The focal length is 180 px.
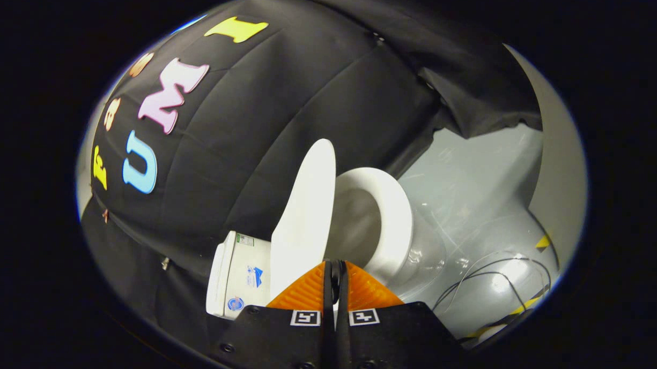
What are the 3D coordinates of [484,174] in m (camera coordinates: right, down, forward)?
(0.652, -0.062, 0.518)

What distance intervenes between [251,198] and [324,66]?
2.339 ft

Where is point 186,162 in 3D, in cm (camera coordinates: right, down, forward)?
(-62.2, -12.4, 57.6)

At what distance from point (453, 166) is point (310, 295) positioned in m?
0.809

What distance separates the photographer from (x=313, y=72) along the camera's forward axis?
0.539 m

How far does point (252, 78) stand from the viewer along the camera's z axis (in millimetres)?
497

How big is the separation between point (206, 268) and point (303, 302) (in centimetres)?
128.9

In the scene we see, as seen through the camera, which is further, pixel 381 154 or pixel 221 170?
pixel 381 154

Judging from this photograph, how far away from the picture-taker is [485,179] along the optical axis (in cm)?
50.3

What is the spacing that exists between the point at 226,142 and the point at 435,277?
3.057 ft

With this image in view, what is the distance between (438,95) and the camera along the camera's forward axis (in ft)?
2.229

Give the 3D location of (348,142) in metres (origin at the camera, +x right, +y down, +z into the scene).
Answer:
(0.085, -0.207, 0.722)

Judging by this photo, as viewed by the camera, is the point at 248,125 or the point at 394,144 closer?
the point at 248,125

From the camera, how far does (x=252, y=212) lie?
78.0 cm

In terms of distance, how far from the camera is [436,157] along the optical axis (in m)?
0.748

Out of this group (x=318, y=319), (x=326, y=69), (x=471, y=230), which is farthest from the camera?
(x=326, y=69)

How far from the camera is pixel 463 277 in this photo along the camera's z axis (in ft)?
1.093

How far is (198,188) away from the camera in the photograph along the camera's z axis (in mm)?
649

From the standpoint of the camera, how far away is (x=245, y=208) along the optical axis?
758 millimetres

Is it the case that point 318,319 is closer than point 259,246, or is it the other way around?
point 318,319

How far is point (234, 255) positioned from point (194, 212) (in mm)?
462

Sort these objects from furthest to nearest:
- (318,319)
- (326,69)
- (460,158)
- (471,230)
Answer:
(460,158) > (326,69) > (471,230) > (318,319)

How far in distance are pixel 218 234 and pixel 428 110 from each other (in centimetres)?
134.4
